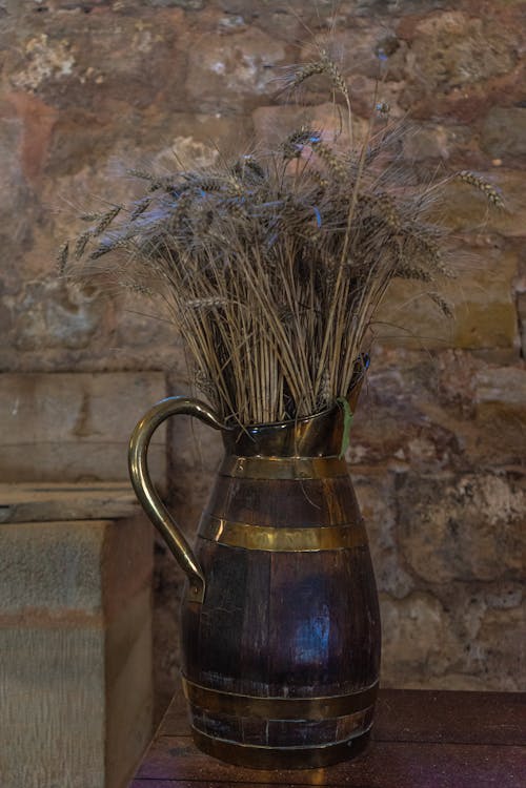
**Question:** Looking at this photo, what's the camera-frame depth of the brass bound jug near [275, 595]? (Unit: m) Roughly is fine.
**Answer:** Roughly 1.32 metres.

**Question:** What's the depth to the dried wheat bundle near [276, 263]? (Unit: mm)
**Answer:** Depth: 1362 millimetres.

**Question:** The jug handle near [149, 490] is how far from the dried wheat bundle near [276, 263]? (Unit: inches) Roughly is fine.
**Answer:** It's about 12 inches.

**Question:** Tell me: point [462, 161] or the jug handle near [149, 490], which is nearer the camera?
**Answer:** The jug handle near [149, 490], by the look of it.

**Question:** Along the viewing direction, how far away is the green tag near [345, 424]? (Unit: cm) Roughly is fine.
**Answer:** Roughly 137 centimetres.

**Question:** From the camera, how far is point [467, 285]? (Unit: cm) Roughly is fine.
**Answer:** Looks like 187 centimetres.

